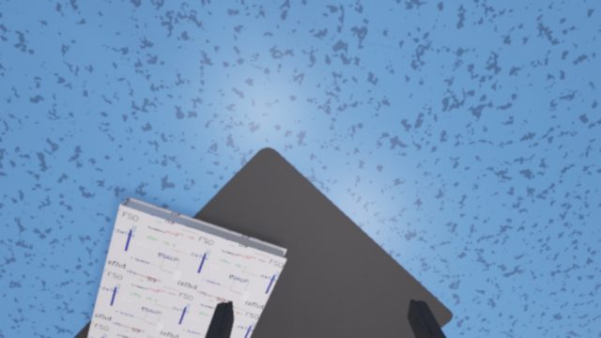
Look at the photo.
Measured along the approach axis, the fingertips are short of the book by 4 inches.
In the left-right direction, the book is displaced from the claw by 4 inches left.
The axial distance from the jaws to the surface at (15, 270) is 5 inches.
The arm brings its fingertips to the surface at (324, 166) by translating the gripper 0 inches right, 0 inches up and 5 inches forward.
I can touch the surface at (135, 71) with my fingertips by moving 4 inches left, 3 inches up and 5 inches forward.
